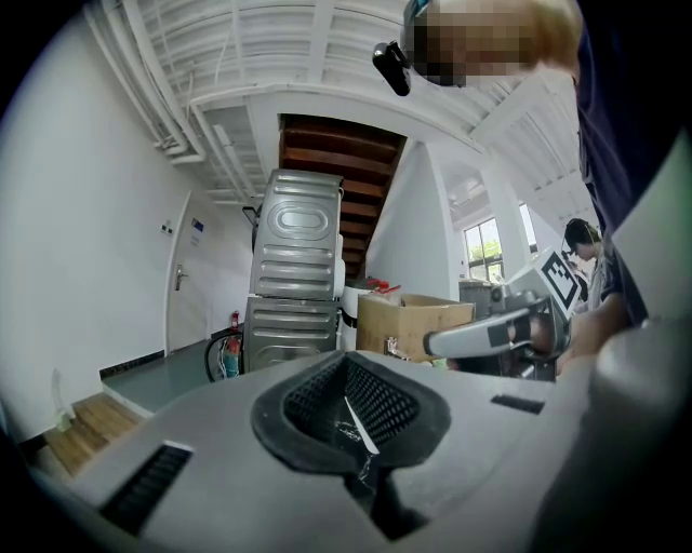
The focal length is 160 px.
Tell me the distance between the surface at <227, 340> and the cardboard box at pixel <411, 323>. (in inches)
63.2

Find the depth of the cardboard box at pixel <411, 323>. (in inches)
27.3

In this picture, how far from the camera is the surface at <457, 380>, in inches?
2.0

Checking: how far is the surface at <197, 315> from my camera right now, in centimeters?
193.7

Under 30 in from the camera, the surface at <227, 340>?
No.

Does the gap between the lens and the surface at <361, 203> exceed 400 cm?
No.

